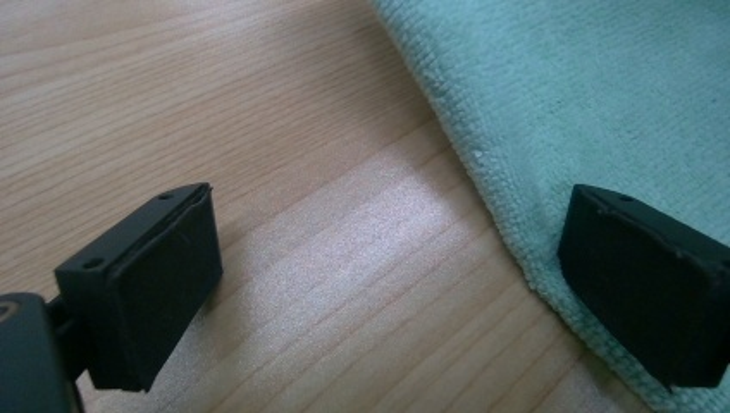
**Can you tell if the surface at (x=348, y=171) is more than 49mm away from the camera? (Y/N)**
Y.

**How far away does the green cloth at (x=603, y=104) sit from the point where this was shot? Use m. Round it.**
0.11m.

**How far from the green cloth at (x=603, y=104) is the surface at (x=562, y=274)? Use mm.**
55mm.

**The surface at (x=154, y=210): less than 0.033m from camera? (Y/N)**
N.

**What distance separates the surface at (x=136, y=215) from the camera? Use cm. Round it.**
7cm.

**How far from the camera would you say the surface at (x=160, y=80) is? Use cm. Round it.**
12cm.

